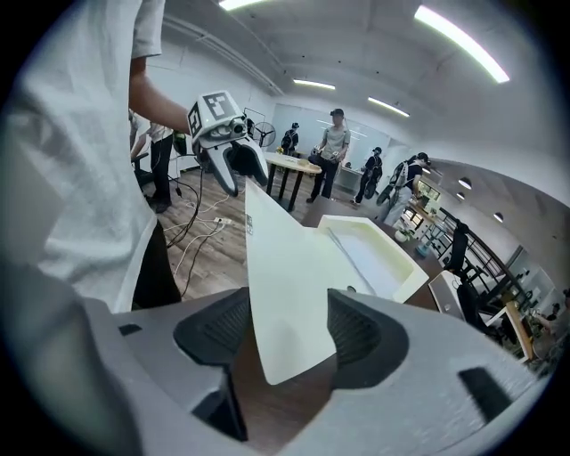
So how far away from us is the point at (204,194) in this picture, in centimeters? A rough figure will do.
approximately 203 centimeters
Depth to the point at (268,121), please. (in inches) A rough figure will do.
approximately 177 inches
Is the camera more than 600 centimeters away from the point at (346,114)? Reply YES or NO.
NO
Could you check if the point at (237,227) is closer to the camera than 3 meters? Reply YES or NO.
YES
